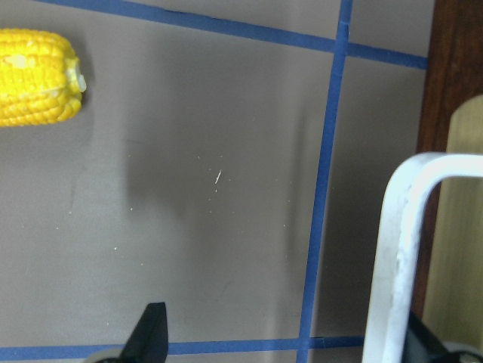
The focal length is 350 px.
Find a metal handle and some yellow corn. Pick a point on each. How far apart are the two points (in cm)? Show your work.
Metal handle: pixel (396, 249), depth ≈ 14.2 cm
Yellow corn: pixel (38, 75), depth ≈ 21.6 cm
Difference across the image ≈ 20.9 cm
Depth difference = 21.6 − 14.2 = 7.4 cm
Straight-line distance = √(difference across the image² + depth difference²) = √(20.9² + 7.4²) = 22.2 cm
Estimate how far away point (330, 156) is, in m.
0.291
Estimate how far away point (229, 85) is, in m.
0.260
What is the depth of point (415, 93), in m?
0.296
